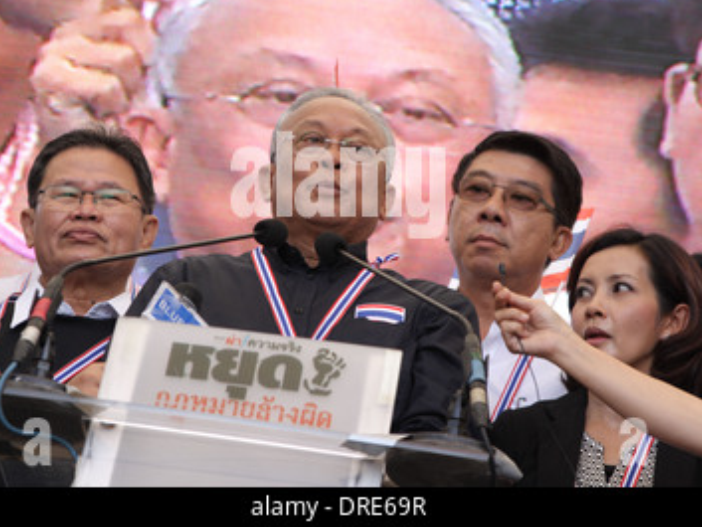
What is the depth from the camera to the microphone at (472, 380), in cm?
322.1
